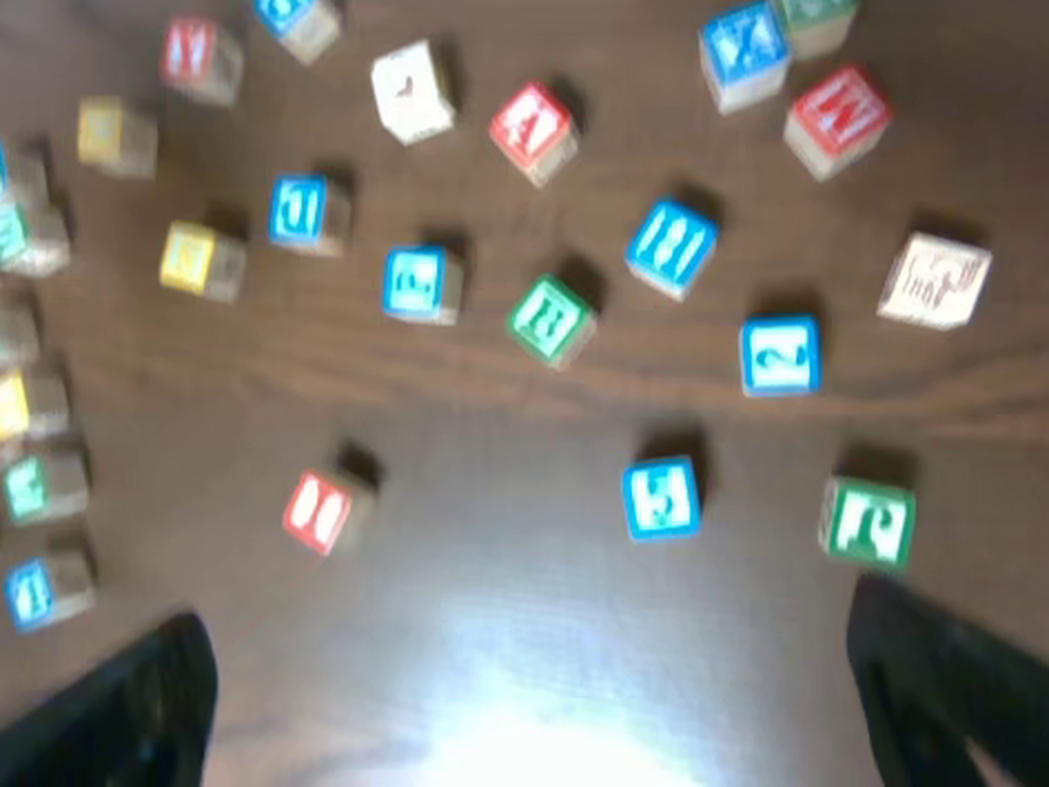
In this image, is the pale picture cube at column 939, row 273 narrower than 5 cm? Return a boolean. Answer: True
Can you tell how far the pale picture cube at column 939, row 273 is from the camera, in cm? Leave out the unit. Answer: 29.1
